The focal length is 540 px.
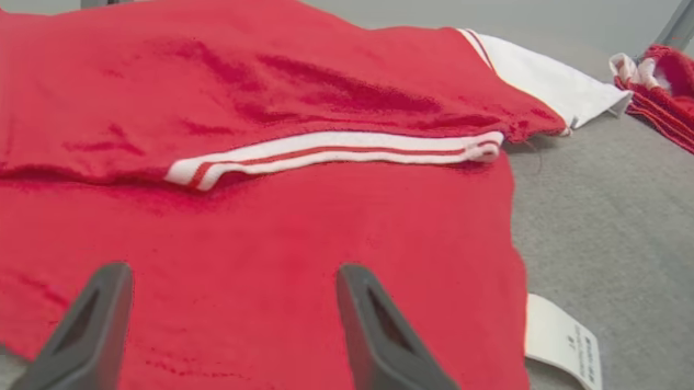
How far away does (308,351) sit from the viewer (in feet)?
0.500

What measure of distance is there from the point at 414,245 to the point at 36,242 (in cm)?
12.8

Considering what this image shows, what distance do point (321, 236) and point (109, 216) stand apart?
0.073 metres

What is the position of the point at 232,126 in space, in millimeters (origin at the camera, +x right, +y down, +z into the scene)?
(-46, -28, 218)

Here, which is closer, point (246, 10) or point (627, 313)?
point (627, 313)

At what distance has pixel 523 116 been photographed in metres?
0.286

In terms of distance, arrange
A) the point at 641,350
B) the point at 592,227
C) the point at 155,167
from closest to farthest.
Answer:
1. the point at 155,167
2. the point at 641,350
3. the point at 592,227

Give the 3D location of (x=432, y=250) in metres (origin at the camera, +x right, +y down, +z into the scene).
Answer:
(0.030, 0.020, 0.201)

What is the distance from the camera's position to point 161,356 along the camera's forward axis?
134 millimetres

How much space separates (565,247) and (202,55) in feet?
0.556

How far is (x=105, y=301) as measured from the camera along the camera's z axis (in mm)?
85

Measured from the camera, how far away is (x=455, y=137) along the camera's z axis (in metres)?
0.260

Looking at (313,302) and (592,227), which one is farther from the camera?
(592,227)

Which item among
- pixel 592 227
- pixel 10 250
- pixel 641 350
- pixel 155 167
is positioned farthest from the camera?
pixel 592 227

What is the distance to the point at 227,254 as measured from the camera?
0.172 m

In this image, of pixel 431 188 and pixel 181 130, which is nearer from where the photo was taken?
pixel 181 130

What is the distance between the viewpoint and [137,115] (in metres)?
0.199

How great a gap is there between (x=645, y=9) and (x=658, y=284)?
3.446 ft

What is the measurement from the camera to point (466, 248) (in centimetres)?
20.8

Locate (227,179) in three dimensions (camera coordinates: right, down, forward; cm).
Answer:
(-4.4, -0.6, 19.7)

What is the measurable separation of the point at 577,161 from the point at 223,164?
0.627ft

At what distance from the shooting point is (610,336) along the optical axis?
7.98 inches

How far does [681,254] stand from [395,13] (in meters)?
0.637
